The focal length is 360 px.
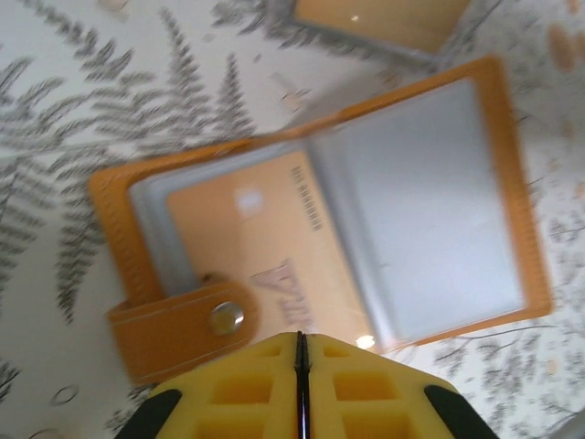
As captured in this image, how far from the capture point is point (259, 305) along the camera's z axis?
123mm

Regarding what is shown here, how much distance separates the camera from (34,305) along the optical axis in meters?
0.103

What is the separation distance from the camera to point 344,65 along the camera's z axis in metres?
0.169

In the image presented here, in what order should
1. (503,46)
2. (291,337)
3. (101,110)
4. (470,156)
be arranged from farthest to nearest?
(503,46)
(470,156)
(101,110)
(291,337)

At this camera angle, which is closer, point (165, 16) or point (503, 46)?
point (165, 16)

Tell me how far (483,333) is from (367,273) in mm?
101

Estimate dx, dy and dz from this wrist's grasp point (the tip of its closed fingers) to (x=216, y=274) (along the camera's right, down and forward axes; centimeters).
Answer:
(-2.8, -1.6, 2.4)

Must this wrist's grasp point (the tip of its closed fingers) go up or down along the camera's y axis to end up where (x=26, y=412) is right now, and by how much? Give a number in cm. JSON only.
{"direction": "down", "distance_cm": 2.0}

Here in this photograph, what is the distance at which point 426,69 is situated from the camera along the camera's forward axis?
0.645 ft

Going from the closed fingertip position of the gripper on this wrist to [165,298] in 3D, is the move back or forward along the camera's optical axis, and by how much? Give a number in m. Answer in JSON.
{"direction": "forward", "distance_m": 0.018}

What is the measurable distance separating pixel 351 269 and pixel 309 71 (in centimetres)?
8.9

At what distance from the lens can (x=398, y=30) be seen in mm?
168

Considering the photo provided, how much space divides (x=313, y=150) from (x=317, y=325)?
6.7cm

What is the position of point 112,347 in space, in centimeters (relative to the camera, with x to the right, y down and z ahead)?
(-5.8, 4.0, 11.1)

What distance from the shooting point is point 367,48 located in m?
0.176

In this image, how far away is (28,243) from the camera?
10.4cm

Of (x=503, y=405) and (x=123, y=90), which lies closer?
(x=123, y=90)

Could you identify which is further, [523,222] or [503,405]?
[503,405]

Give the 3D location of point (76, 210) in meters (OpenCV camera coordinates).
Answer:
(-0.069, -0.003, 0.111)

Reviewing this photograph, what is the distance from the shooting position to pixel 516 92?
0.239 meters

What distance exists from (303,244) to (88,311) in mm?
74

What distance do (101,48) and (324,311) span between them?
12.1 cm

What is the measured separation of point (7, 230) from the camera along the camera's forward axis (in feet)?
0.335

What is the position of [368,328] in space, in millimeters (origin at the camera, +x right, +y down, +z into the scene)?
(29, 43, 141)

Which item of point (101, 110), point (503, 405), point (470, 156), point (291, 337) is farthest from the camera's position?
point (503, 405)

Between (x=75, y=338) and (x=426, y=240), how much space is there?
13.0cm

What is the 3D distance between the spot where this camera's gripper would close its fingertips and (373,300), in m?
0.058
